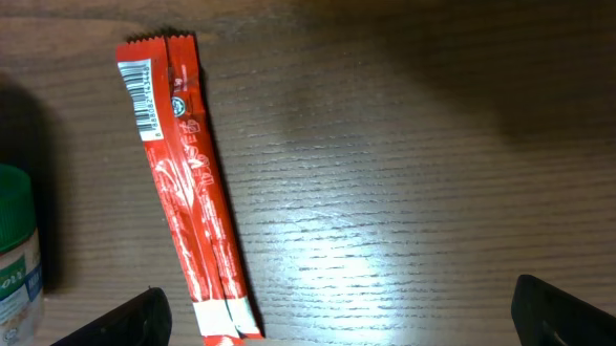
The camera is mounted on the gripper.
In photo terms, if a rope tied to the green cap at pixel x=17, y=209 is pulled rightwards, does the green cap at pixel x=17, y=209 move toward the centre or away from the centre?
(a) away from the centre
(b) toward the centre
b

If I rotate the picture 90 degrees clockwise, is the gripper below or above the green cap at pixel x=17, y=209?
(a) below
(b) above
a

